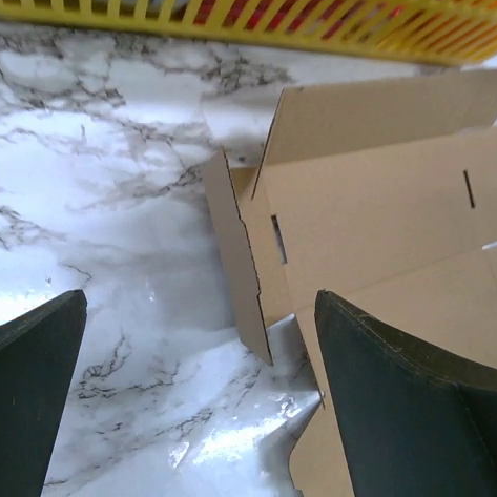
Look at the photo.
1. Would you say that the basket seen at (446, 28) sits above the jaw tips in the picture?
yes
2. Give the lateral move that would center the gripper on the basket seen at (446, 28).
right by 16.4 cm
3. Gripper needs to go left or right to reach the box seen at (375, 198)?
right
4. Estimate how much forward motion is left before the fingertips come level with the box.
around 13.0 cm
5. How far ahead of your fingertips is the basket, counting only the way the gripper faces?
around 21.3 cm
